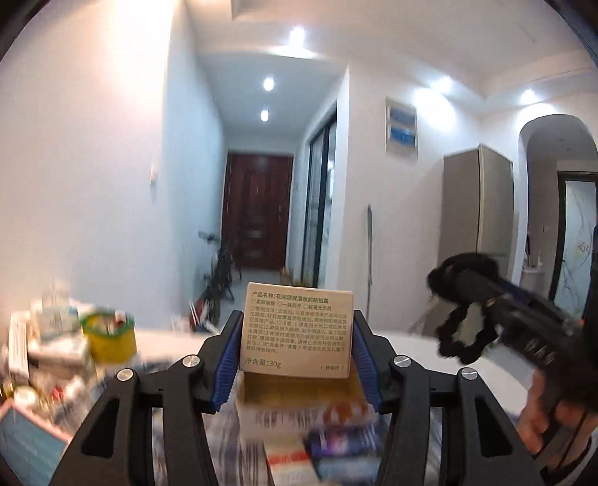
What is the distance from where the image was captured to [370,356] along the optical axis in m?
0.08

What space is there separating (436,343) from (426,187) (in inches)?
59.90

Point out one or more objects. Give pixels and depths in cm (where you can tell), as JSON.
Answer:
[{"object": "open cardboard box", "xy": [301, 402]}, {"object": "yellow-green container", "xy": [108, 333], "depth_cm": 33.8}, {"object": "small beige carton", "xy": [297, 333], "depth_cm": 9.8}]

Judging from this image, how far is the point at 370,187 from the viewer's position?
65.23 inches

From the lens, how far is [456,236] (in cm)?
159.9

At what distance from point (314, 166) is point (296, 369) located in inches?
121.48

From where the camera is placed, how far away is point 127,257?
0.95 meters

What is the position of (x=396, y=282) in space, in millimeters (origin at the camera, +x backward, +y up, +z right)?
(-1770, -312, 788)

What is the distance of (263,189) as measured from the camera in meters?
4.12

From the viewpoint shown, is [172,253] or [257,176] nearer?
[172,253]

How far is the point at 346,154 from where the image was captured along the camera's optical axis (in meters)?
1.63

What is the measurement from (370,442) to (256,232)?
13.380 feet

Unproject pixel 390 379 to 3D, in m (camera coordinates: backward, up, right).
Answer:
(-0.065, -0.046, 0.031)

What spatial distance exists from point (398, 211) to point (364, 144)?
0.57m

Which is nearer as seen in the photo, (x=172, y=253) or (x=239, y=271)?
(x=172, y=253)

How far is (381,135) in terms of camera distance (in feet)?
5.34

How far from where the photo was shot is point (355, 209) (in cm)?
165.5

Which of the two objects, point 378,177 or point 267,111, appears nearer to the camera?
point 378,177
